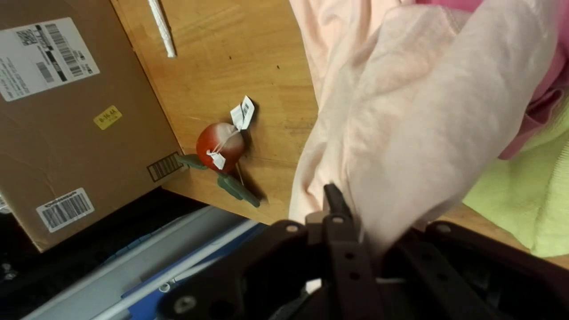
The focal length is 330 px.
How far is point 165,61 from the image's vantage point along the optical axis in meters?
0.60

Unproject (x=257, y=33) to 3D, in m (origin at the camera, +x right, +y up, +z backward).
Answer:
(-0.036, 0.165, -0.417)

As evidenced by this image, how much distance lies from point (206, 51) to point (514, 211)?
44.6 centimetres

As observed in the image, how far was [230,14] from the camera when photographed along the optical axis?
1.425ft

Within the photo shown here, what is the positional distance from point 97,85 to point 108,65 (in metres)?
0.04

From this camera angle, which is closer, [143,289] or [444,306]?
[444,306]

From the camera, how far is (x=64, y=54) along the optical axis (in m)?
0.57

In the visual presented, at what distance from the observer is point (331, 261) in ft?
0.31

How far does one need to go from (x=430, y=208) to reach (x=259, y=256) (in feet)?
0.23

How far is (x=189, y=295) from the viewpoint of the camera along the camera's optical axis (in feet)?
0.29

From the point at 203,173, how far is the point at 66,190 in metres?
0.25

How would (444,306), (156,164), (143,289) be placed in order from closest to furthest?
(444,306), (156,164), (143,289)

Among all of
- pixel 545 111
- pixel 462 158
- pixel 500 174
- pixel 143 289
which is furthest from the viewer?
pixel 143 289

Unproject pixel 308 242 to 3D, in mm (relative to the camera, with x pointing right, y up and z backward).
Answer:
(8, -30, -121)

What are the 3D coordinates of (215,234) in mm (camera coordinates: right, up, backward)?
(-315, -326, -1455)

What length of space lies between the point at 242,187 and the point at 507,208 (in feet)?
1.32

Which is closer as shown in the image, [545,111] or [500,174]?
[545,111]

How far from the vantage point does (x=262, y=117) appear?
1.616 ft

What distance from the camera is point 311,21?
32.9 centimetres

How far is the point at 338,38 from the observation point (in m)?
0.32

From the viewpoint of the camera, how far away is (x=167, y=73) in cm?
61.8

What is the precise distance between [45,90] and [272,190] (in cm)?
42.2

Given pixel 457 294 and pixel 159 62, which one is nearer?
pixel 457 294
